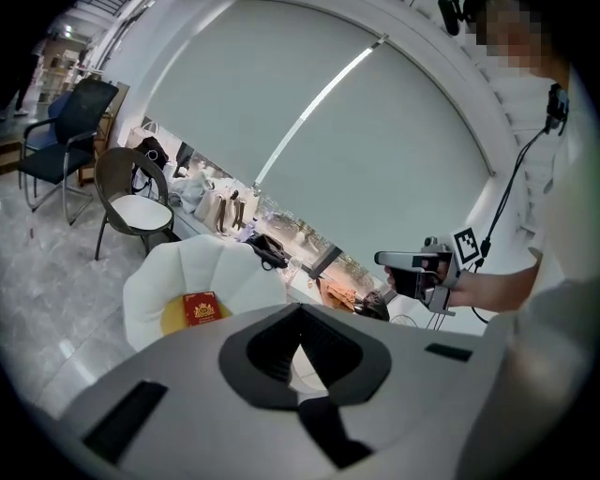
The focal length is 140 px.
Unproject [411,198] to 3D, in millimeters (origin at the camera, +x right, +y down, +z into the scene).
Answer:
(876, -314, 942)

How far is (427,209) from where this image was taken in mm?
960

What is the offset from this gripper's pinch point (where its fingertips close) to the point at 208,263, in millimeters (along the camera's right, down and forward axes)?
(-523, 94, 594)

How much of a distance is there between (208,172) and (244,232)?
1.046 meters

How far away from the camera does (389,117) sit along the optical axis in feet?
2.464

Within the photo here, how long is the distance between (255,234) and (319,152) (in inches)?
28.60

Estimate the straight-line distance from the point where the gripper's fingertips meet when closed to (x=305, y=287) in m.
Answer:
1.063

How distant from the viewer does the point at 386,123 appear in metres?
0.769

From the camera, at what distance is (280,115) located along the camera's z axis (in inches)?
31.68

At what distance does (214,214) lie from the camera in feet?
2.809

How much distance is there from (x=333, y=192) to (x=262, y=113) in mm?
776

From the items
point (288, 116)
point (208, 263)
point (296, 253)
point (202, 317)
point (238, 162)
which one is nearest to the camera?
point (202, 317)

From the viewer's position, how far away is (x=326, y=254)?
47.64 inches

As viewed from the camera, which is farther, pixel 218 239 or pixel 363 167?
pixel 363 167

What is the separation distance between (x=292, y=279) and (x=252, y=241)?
41.9 cm

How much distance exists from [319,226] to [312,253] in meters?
0.536

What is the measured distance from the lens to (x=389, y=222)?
3.349ft

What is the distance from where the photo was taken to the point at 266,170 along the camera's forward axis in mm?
945

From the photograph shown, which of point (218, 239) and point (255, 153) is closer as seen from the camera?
point (218, 239)

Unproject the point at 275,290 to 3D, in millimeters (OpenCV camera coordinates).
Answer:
(-144, 294, 758)

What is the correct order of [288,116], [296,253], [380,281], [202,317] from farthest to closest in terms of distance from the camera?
1. [380,281]
2. [296,253]
3. [288,116]
4. [202,317]

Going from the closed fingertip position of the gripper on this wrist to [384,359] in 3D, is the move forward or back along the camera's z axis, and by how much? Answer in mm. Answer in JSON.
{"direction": "back", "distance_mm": 68}

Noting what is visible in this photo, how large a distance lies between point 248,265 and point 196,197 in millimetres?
576

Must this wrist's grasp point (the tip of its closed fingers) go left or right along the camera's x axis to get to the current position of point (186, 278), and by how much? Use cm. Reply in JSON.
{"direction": "left", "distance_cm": 64.0}

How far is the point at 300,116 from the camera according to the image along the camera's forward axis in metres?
0.802

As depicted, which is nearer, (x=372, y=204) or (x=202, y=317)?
(x=202, y=317)

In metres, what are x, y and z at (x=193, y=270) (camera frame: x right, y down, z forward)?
(-0.585, 0.179, 0.656)
